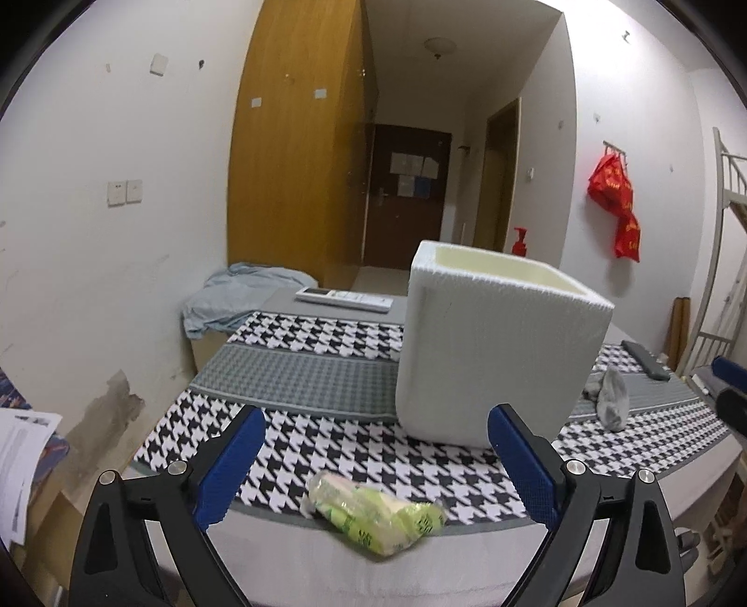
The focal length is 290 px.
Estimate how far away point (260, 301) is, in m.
1.158
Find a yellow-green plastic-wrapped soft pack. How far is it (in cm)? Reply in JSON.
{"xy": [374, 518], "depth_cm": 15.1}
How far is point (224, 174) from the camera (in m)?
1.251
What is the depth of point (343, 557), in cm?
14.7
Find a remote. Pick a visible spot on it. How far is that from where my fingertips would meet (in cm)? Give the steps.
Where the fingertips would meet: at (374, 399), depth ≈ 13.1 cm
Remote: at (343, 299), depth ≈ 55.2 cm
Ahead = object depth - fingertip depth = 55.2 - 13.1 = 42.1 cm
Right of the fingertips ≈ -6.1 cm
Down from the fingertips ≈ -8.4 cm
Distance = sqrt(ahead^2 + right^2 + down^2) = sqrt(42.1^2 + (-6.1)^2 + (-8.4)^2) = 43.4 cm
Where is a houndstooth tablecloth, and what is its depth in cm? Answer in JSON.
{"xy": [355, 448], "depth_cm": 24.6}
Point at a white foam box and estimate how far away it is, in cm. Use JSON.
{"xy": [495, 346], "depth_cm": 20.6}
